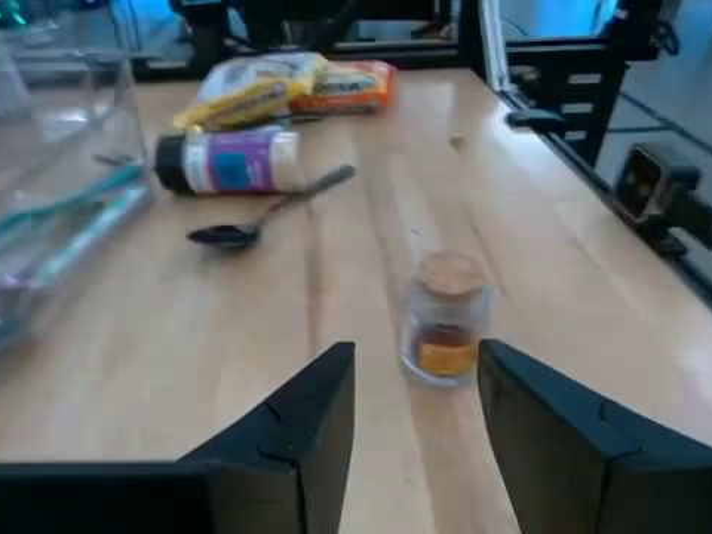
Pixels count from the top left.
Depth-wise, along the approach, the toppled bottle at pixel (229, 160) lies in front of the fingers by 27.3 centimetres.
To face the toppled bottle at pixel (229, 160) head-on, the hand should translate 11.6 centimetres to the left and 1.0 centimetres up.
